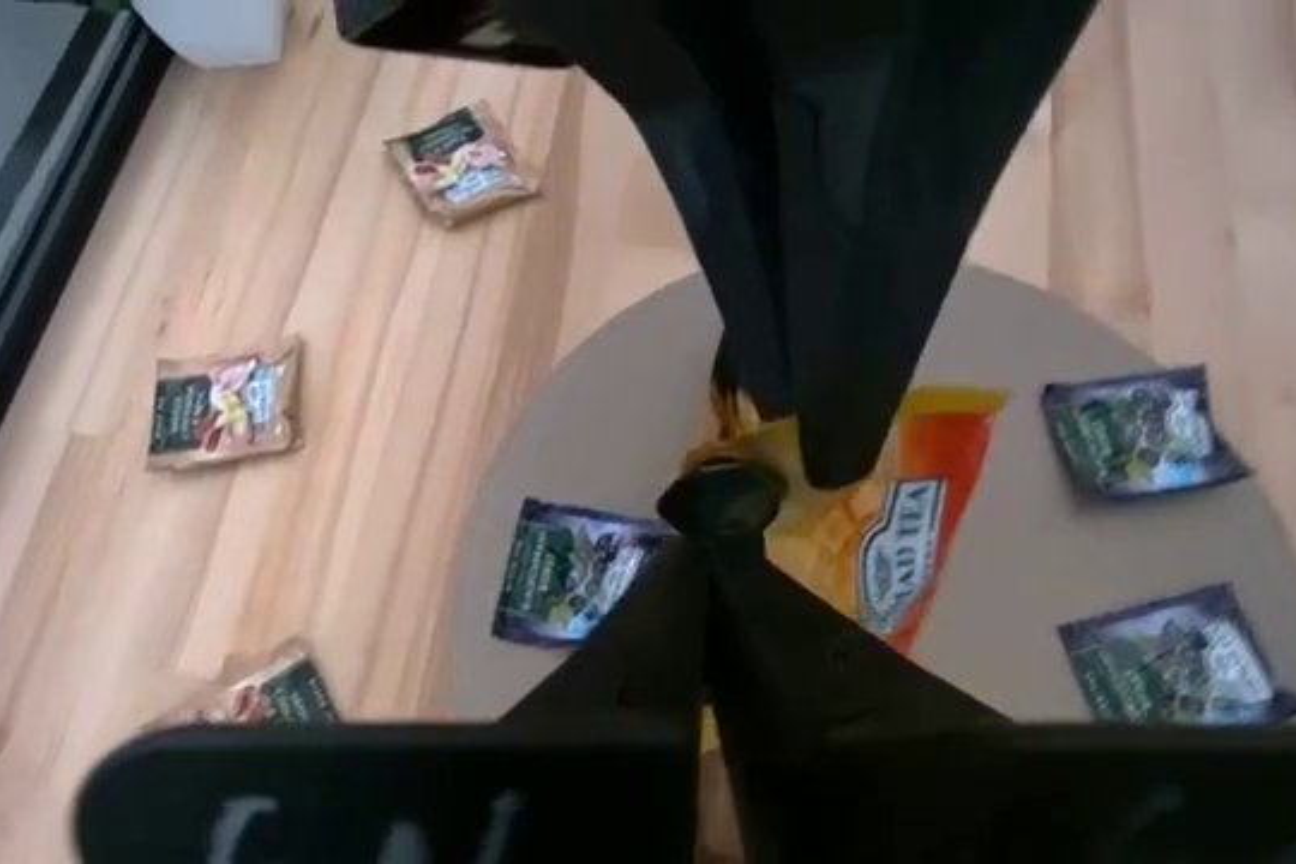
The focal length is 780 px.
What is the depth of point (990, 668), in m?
0.332
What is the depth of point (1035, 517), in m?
0.354
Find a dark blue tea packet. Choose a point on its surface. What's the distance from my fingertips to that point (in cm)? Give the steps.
Where the fingertips would meet: pixel (707, 575), depth ~ 11.0 cm
Dark blue tea packet: pixel (584, 548), depth ~ 35.5 cm
Ahead = object depth - fingertip depth = 35.5 - 11.0 = 24.5 cm
Right of the fingertips ~ -3.3 cm
Down from the fingertips ~ 3.1 cm
Distance = sqrt(ahead**2 + right**2 + down**2) = sqrt(24.5**2 + (-3.3)**2 + 3.1**2) = 24.9 cm
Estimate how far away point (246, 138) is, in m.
0.452
